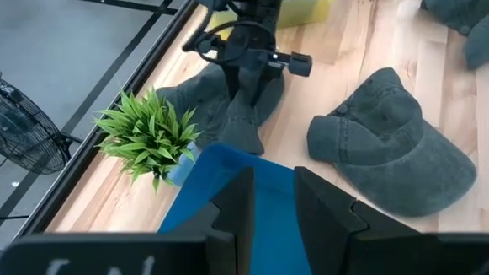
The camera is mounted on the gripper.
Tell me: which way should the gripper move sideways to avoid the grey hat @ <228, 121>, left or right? right
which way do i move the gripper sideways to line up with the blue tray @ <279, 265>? right
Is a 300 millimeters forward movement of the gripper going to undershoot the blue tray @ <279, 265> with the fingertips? no
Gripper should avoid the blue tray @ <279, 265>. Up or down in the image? up
